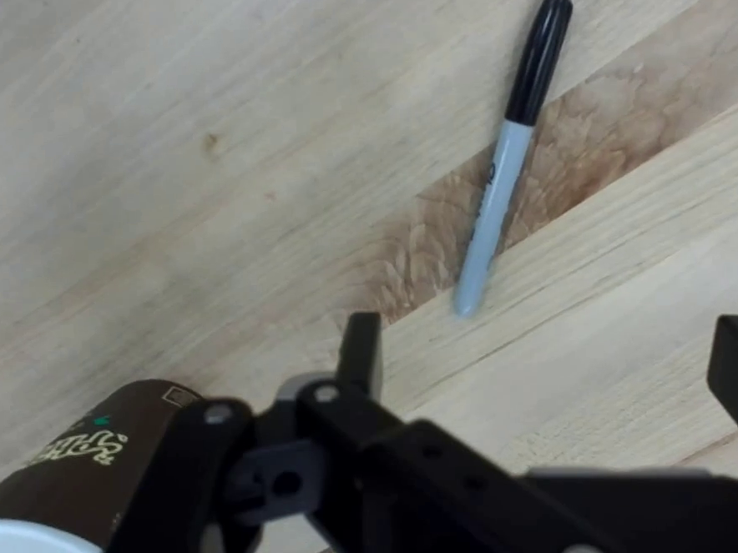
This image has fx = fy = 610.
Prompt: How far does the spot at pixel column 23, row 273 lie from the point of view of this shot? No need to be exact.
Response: Around 286 millimetres.

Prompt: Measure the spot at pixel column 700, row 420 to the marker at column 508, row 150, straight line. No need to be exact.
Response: Around 166 millimetres.

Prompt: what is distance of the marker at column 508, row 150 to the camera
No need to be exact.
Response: Around 235 millimetres.

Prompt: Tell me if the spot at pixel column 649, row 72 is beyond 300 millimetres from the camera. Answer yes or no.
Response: No.

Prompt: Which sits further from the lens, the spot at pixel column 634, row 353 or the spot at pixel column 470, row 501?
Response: The spot at pixel column 634, row 353.

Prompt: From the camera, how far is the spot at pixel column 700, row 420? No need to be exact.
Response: Around 282 millimetres.

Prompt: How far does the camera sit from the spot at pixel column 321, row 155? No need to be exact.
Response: Around 254 millimetres.

